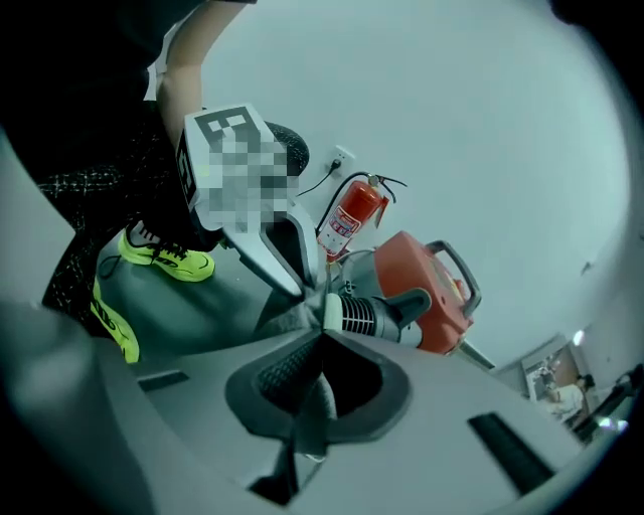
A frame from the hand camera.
<question>Checking: how far is pixel (397, 261) from my camera right now, in millimetres? Roughly is fine. Digits only.</question>
<answer>206</answer>
<question>Let me know the depth of the ribbed connector at (352, 315). (in millimetres) Roughly is fine. Digits only.</question>
<answer>144</answer>
<question>What's the distance from my viewpoint to pixel (278, 258), in millimetres? Roughly is fine. Digits only.</question>
<answer>140</answer>
<question>is pixel (445, 179) more distant from the lens than pixel (226, 158)
(yes/no)</question>
<answer>yes</answer>
<question>Find the depth of pixel (302, 193). (in millimetres) Roughly is fine. Digits only.</question>
<answer>673</answer>
<question>Range to pixel (233, 299), in millimetres? Roughly is fine. Digits only.</question>
<answer>454</answer>
<question>Could you estimate how far pixel (343, 140) is from the camera, in millimetres? Roughly is fine. Digits only.</question>
<answer>501</answer>
<question>Based on this photo, what's the distance between pixel (226, 158) and the ribbed connector at (352, 315), in millimetres? Roughly is fine. Digits only.</question>
<answer>177</answer>
